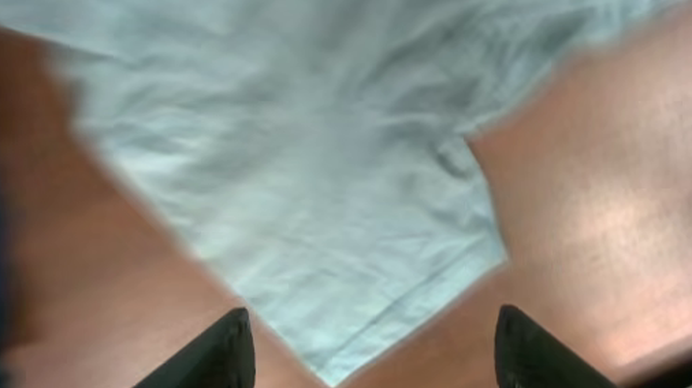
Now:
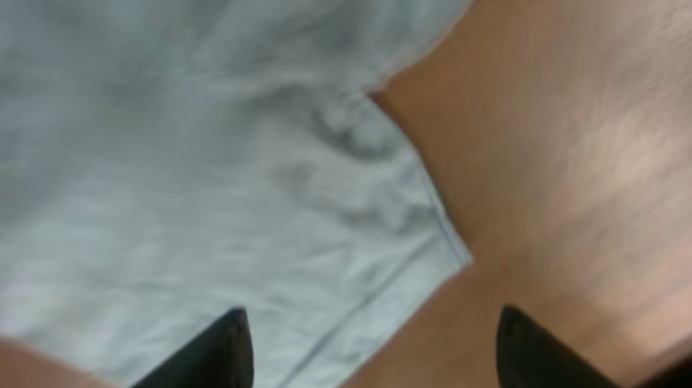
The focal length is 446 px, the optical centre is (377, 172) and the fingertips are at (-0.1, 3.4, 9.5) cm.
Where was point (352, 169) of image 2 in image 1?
[445, 181]
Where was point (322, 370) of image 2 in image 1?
[388, 327]
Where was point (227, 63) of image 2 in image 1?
[383, 104]
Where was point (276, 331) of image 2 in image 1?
[365, 290]
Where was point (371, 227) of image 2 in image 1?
[447, 223]
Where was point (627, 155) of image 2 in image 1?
[618, 203]
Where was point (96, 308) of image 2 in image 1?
[256, 249]
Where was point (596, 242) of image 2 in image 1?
[592, 263]
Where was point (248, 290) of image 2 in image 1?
[355, 255]
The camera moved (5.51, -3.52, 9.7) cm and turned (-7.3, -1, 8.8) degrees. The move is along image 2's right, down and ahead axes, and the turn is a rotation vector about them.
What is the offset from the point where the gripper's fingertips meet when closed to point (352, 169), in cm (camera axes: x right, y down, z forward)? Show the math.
In image 1: (445, 181)
Lens distortion: small
Corrected for the turn = (445, 181) rotated by (7.3, 1, -8.8) degrees = (450, 113)
Parallax in x = 450 - 352 = 98 px
Pixels from centre = 450 - 377 = 73 px
Depth = (focal length * move right - pixels from centre * move ahead) / parallax = (446 * 5.51 - 73 * 9.7) / 98 = (2457.46 - 708.1) / 98 = 1749.36 / 98 = 17.9 cm
Right of the camera = (x - centre x) * depth / focal length = (352 - 377) * 17.9 / 446 = -1.0 cm
Down from the camera = (y - centre y) * depth / focal length = (169 - 172) * 17.9 / 446 = -0.1 cm
Offset = (right, down, depth) - fingertips = (-1.0, -0.1, 17.9) - (-0.1, 3.4, 9.5) = (-0.9, -3.5, 8.4) cm
Between the fingers? no
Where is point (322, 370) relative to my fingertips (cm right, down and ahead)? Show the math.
In image 1: (388, 327)
Lens distortion: small
Corrected for the turn = (388, 327) rotated by (7.3, 1, -8.8) degrees = (414, 262)
Parallax in y = 262 - 370 = -108 px
Pixels from centre = 262 - 172 = 90 px
Depth = (focal length * move down - pixels from centre * move ahead) / parallax = (446 * (-3.52) - 90 * 9.7) / (-108) = (-1569.92 - 873) / (-108) = -2442.92 / (-108) = 22.6 cm
Right of the camera = (x - centre x) * depth / focal length = (322 - 377) * 22.6 / 446 = -2.8 cm
Down from the camera = (y - centre y) * depth / focal length = (370 - 172) * 22.6 / 446 = 10.0 cm
Offset = (right, down, depth) - fingertips = (-2.8, 10.0, 22.6) - (-0.1, 3.4, 9.5) = (-2.7, 6.6, 13.1) cm
Between the fingers? no
